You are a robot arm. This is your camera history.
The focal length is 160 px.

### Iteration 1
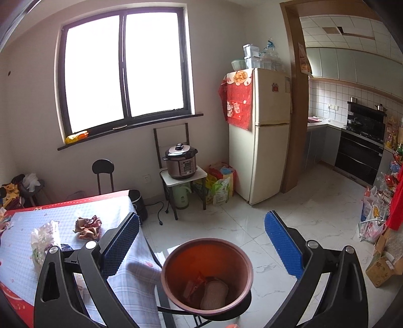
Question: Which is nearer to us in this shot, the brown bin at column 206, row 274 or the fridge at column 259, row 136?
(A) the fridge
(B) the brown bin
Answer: B


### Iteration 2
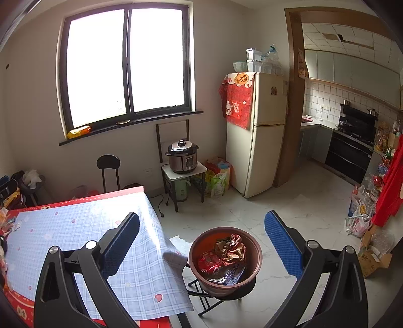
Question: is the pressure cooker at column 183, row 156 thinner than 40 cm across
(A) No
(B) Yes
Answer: B

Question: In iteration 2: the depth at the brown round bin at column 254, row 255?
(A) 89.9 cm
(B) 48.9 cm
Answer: B

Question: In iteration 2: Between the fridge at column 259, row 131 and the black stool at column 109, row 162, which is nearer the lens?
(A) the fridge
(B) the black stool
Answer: B

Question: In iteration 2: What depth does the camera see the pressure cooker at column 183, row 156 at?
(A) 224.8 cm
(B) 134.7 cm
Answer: B

